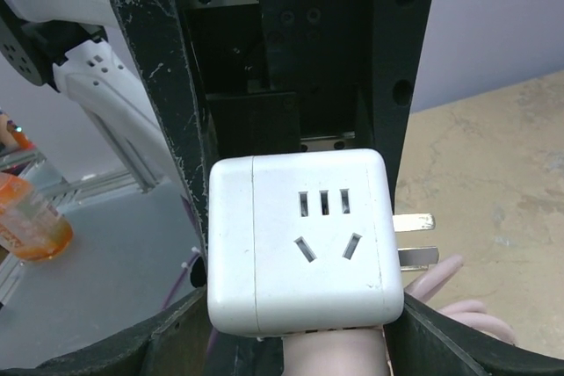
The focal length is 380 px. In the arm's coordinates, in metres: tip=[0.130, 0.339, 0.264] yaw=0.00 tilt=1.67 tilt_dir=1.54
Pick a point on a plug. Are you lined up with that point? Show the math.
Plug: pixel (304, 272)
Where the gripper would land, going straight down: (297, 283)
Offset right in the picture ≈ 0.012 m
Offset up in the picture ≈ -0.024 m, after correcting for the viewing angle (in raw pixels, the point is above the landing spot)
Picture right, in the arm's axes = (cos(yaw), sin(yaw)) = (cos(0.00), sin(0.00)) = (1.000, 0.000)
Picture up, in the arm's axes = (-sin(yaw), cos(yaw)) = (0.000, 1.000)
Move = offset right * picture right + offset up * picture up = 0.012 * (1.000, 0.000) + (-0.024) * (0.000, 1.000) = (0.012, -0.024) m
Goal = tip + move = (0.130, 0.339) + (0.012, -0.024) = (0.142, 0.315) m
Distance to move = sqrt(0.012^2 + (-0.024)^2) = 0.027 m
Lined up (within 0.02 m)? 0.027 >= 0.02, so no
